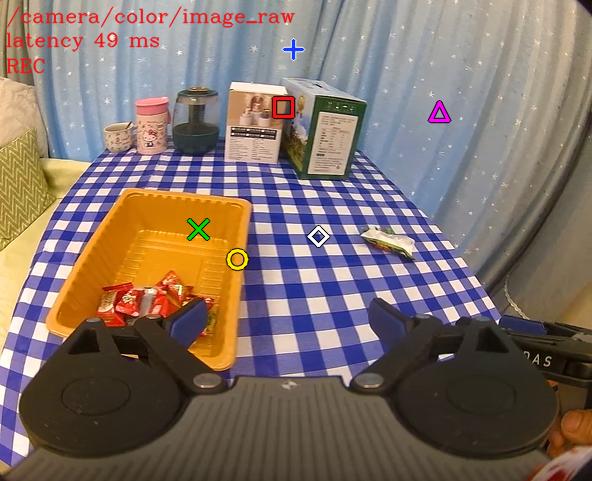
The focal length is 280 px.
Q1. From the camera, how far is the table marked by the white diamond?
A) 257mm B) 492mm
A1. B)

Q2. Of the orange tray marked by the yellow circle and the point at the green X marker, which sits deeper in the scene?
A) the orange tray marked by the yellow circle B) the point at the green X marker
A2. B)

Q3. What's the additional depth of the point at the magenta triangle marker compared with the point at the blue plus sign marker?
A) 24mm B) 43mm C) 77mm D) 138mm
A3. D)

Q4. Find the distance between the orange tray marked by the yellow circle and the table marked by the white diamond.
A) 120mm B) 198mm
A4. B)

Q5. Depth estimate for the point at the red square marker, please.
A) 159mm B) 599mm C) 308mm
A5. B)

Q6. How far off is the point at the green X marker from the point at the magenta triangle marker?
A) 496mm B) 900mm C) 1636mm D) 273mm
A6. B)

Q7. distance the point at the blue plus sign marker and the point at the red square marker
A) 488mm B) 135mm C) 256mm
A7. C)

